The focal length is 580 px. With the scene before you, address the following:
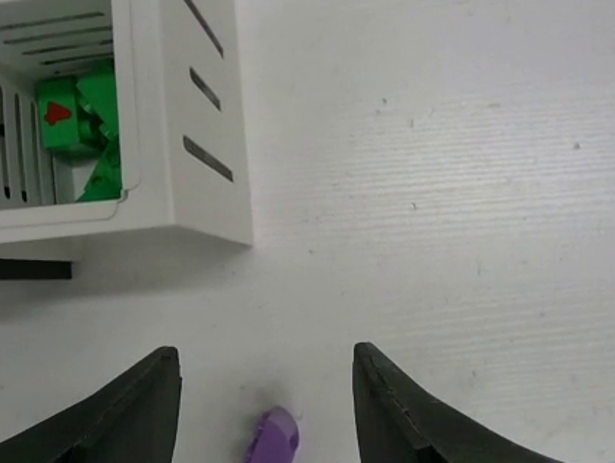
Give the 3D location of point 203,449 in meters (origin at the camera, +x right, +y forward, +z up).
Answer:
(-0.059, 0.319, -0.124)

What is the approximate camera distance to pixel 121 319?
330mm

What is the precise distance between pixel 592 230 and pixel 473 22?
0.125 metres

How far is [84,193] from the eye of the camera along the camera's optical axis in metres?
0.297

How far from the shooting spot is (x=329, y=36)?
1.076 ft

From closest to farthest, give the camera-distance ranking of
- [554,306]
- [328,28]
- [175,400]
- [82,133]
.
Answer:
[175,400], [82,133], [554,306], [328,28]

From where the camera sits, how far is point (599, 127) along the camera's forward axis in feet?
1.008

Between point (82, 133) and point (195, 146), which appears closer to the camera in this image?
point (195, 146)

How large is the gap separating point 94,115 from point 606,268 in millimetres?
269

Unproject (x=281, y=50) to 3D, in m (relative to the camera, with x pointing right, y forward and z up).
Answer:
(-0.015, 0.331, 0.100)

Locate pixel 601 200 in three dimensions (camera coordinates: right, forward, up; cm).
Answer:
(15.1, 30.4, 1.5)

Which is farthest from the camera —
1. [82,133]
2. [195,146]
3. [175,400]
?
[82,133]

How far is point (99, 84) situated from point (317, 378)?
0.606 feet

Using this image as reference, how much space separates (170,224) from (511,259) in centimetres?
18.9

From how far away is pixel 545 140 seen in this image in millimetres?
310

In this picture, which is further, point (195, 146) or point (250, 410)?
point (250, 410)

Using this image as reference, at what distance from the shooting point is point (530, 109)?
31.2cm

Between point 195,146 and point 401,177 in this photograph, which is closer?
point 195,146

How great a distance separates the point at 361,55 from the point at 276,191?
8.7cm

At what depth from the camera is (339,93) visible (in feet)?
1.066

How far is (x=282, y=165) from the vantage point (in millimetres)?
326

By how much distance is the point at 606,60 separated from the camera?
31.0 cm

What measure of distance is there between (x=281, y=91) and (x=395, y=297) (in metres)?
0.130
